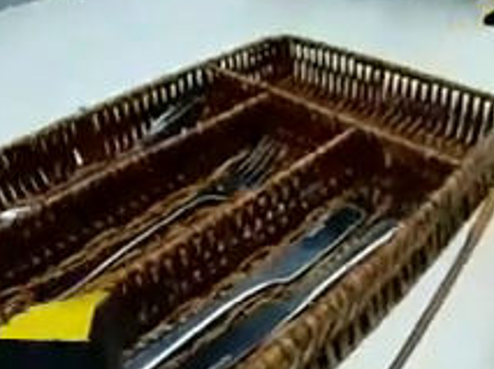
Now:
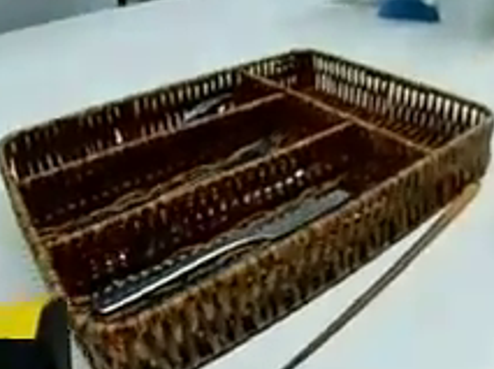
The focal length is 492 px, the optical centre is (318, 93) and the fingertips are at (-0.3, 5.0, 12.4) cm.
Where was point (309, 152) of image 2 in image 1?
[312, 169]
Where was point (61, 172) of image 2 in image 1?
[18, 220]
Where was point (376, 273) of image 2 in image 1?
[415, 312]
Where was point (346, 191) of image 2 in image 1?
[358, 210]
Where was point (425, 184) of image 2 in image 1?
[455, 201]
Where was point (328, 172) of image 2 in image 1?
[332, 189]
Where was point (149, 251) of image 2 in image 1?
[142, 316]
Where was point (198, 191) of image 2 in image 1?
[192, 238]
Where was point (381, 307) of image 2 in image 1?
[428, 354]
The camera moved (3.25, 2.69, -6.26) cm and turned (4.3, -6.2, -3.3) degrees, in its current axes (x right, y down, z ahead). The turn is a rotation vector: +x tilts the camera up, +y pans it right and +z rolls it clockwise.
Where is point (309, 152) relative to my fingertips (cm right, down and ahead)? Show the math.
Match in image 1: (312, 169)
Lens distortion: small
Without the rotation = (312, 169) rotated by (-4.3, 6.2, 3.3) degrees = (360, 209)
Disparity in y = 209 - 152 = 57 px
Pixels from centre = 209 - 93 = 116 px
Depth = (focal length * move down - pixels from centre * move ahead) / disparity = (492 * 2.69 - 116 * (-6.26)) / 57 = (1323.48 - (-726.16)) / 57 = 2049.64 / 57 = 36.0 cm
Right of the camera = (x - centre x) * depth / focal length = (309 - 318) * 36.0 / 492 = -0.7 cm
Down from the camera = (y - centre y) * depth / focal length = (152 - 93) * 36.0 / 492 = 4.3 cm
From the fingertips = (right, down, depth) - fingertips = (-0.7, 4.3, 36.0) - (-0.3, 5.0, 12.4) = (-0.4, -0.7, 23.6) cm
Between the fingers? no
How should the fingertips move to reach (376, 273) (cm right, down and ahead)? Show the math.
Match in image 1: (415, 312)
Lens distortion: too large to triangulate
Depth ≈ 29.1 cm
Right of the camera ≈ 3.6 cm
Down from the camera ≈ 11.2 cm
From the fingertips = (right, down, depth) - fingertips = (3.6, 11.2, 29.1) - (-0.3, 5.0, 12.4) = (3.9, 6.2, 16.7) cm
Between the fingers? no
